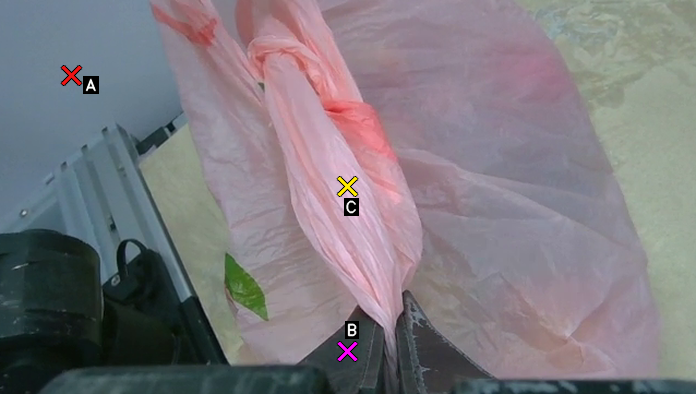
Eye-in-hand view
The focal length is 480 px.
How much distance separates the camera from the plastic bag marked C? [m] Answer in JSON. {"estimate_m": 0.130}
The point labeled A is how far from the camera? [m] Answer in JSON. {"estimate_m": 0.506}
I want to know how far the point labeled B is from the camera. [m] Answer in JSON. {"estimate_m": 0.090}
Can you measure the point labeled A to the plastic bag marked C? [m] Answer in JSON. {"estimate_m": 0.478}
